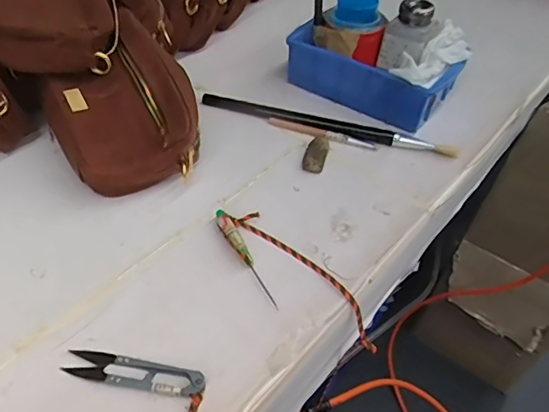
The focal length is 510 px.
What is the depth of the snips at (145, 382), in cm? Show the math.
Edges: (68, 351), (205, 378)
Actual span ≈ 9.9 cm
Span in pixels = √((205 − 68)² + (378 − 351)²) = 140 px
Distance from the camera = focal length × actual span / span in pixels = 510 × 9.9 / 140 = 36.1 cm
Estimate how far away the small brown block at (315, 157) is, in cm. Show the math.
Edges: (322, 136), (310, 172)
Actual span ≈ 4.2 cm
Span in pixels = √((322 − 310)² + (172 − 136)²) = 38 px
Distance from the camera = focal length × actual span / span in pixels = 510 × 4.2 / 38 = 56.4 cm
